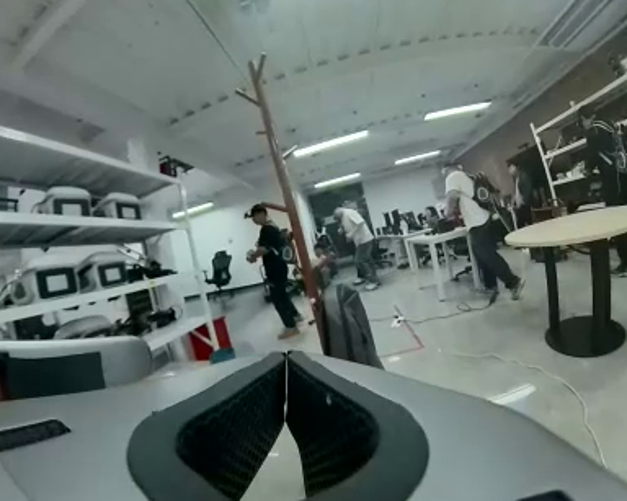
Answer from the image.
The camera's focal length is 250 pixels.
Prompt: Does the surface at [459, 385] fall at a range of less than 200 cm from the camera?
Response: yes

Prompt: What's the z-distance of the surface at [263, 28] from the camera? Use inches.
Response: about 62.0 in

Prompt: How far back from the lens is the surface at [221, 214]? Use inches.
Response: about 204.2 in

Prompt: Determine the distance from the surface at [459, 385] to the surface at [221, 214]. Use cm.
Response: about 513.7 cm

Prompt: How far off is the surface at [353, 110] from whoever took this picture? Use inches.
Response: about 135.9 in

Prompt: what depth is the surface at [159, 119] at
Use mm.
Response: about 2338 mm

